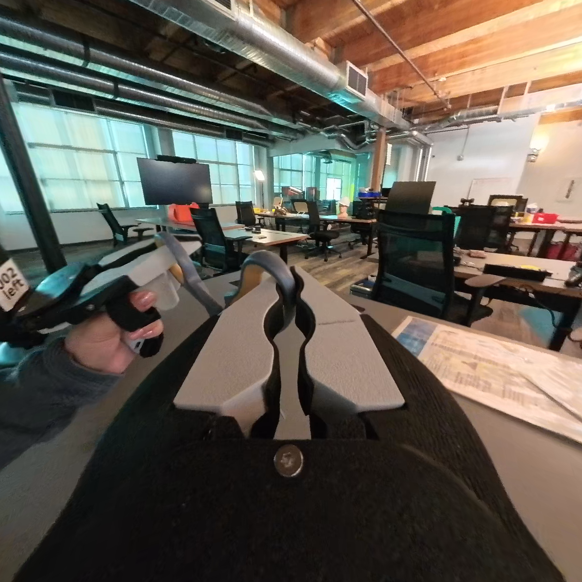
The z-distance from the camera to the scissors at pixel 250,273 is 13 cm.
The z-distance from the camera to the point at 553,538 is 21 cm.
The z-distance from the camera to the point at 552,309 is 126 cm.
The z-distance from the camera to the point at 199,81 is 434 cm.
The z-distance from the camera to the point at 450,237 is 103 cm.
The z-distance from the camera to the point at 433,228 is 108 cm.
